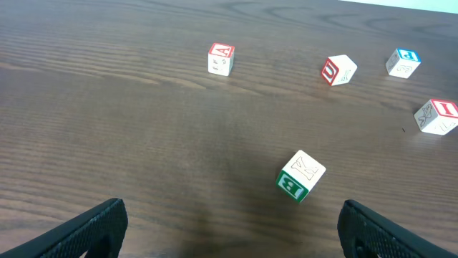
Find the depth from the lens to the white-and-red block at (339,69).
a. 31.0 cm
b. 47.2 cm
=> a
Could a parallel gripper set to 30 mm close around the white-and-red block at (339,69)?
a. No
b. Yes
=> a
